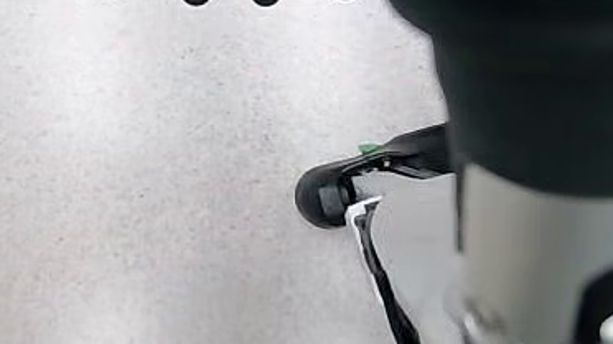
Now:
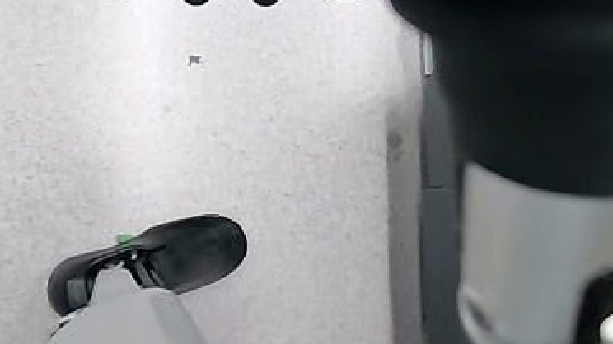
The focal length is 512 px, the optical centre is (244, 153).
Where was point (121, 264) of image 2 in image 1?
[375, 169]
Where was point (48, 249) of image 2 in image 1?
[289, 165]
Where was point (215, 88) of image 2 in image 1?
out of view
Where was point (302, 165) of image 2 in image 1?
hidden
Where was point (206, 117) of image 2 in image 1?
out of view
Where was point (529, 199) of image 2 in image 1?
on the gripper
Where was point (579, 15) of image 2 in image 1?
on the gripper
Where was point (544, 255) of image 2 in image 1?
on the gripper
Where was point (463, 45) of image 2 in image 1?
on the gripper
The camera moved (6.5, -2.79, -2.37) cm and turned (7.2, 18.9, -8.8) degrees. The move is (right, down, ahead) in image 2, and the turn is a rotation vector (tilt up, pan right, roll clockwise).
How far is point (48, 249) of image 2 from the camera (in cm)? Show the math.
Same point in image 1: (289, 165)
Lens distortion: small
Without the rotation = (289, 165) rotated by (-7.2, -18.9, 8.8) degrees = (110, 225)
Disparity in x = 110 - 48 = 62 px
Pixels from centre = 110 - 244 = -134 px
Depth = (focal length × move right - pixels from centre × move ahead) / disparity = (512 × 6.5 - (-134) × (-2.37)) / 62 = (3328 - 317.58) / 62 = 3010.42 / 62 = 48.6 cm
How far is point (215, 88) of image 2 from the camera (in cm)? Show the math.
Same point in image 1: out of view, so can't triangulate
Estimated depth ≈ 55.1 cm
